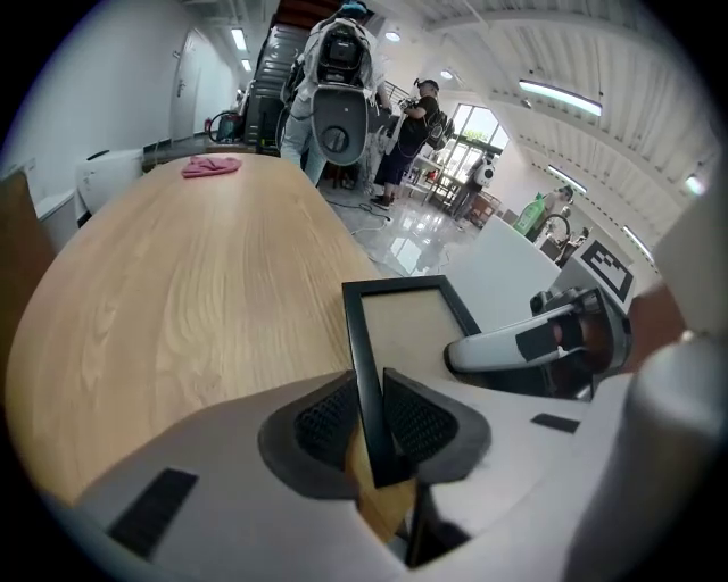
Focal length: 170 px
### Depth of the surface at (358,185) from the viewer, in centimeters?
about 220.0 centimeters

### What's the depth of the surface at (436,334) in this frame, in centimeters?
about 12.9 centimeters

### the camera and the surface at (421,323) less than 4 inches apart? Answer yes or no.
no

